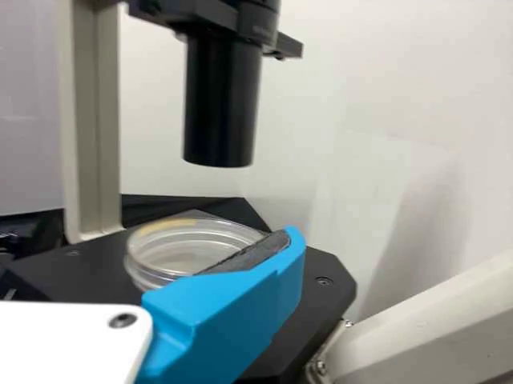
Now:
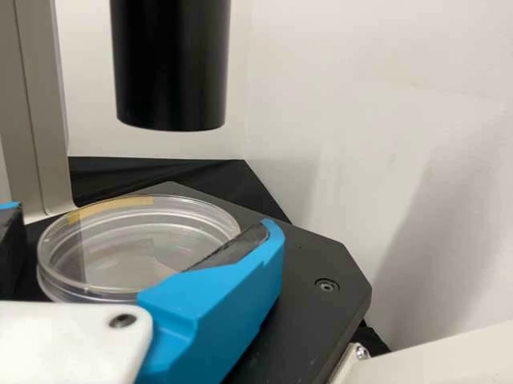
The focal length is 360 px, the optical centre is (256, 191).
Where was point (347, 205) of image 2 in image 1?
[339, 233]
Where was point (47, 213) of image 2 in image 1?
[102, 231]
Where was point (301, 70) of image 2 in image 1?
[297, 118]
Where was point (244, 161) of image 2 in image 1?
[243, 198]
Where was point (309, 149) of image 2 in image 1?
[305, 185]
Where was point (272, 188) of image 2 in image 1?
[271, 222]
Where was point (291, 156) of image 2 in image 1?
[289, 192]
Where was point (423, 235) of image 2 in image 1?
[402, 256]
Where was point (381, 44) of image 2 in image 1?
[362, 100]
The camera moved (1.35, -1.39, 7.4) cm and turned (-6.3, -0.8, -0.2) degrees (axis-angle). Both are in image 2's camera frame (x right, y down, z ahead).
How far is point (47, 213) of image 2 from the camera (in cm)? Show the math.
In image 1: (102, 231)
Lens distortion: small
Corrected for the turn = (102, 231) rotated by (6.3, 0.8, 0.2) degrees = (109, 191)
Shift in x = 109 - 47 = 62 px
Pixels from centre = 109 - 256 = -147 px
Depth = (focal length * move right - pixels from centre * move ahead) / shift = (360 * 1.35 - (-147) * 7.4) / 62 = (486 - (-1087.8)) / 62 = 1573.8 / 62 = 25.4 cm
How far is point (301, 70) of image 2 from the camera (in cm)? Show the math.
In image 1: (297, 118)
Lens distortion: small
Corrected for the turn = (297, 118) rotated by (6.3, 0.8, 0.2) degrees = (304, 76)
Shift in y = 76 - 70 = 6 px, too small to triangulate
Depth by eye: about 62.4 cm
